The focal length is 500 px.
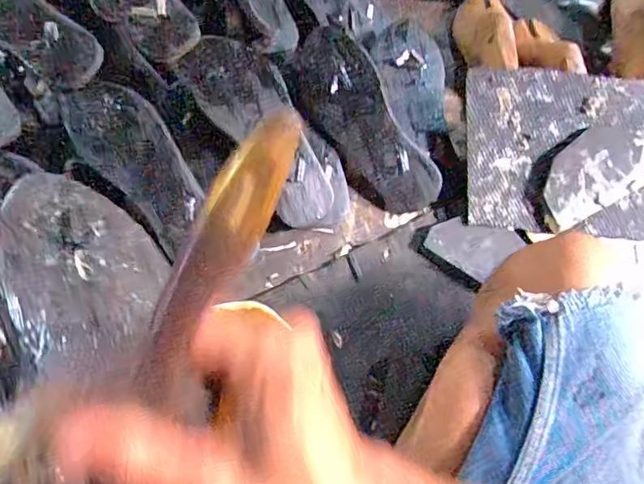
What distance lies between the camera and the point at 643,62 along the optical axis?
2.045 ft

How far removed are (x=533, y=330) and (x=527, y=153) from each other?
272 millimetres

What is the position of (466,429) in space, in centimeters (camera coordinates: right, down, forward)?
(11.3, 14.6, 39.0)

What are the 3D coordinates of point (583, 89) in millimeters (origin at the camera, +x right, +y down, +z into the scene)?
(299, -174, 575)

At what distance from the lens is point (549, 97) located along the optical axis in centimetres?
57.7

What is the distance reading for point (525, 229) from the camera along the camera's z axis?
22.64 inches

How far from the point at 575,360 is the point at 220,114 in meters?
0.433

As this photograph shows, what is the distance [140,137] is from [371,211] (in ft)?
0.924

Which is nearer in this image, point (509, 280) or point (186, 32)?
point (509, 280)

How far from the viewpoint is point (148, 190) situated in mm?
562

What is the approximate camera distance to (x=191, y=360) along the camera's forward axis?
0.201 meters

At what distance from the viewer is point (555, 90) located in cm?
57.7

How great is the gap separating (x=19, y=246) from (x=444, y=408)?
1.066 ft

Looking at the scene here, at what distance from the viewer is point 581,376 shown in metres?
0.374

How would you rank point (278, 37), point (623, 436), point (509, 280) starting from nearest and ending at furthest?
point (623, 436), point (509, 280), point (278, 37)

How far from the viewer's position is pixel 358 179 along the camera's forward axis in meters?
0.618

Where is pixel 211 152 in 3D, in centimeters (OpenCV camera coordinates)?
(-12.6, -10.2, 57.1)

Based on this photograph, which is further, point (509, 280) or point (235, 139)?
point (235, 139)

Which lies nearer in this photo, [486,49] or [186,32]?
[186,32]

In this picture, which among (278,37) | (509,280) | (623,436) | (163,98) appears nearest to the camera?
(623,436)

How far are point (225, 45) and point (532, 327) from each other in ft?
1.463

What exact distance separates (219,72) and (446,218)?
12.34 inches

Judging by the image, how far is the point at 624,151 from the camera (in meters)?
0.571
